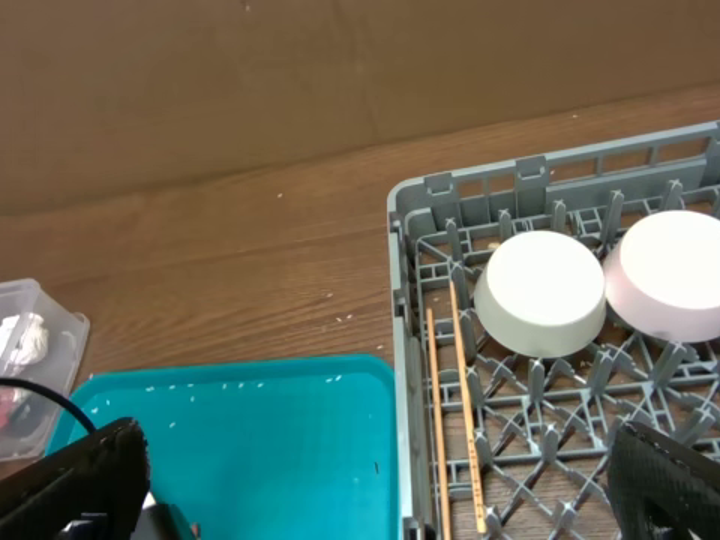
Query: the white bowl at (539, 291) broader than 30 cm
True or false?
Result: False.
Query: distance camera the white bowl at (539, 291)
Round it.
Result: Around 41 cm.
Query: What is the true 3D distance from the white bowl at (539, 291) to the teal tray at (269, 432)? Round it.
Result: roughly 31 cm
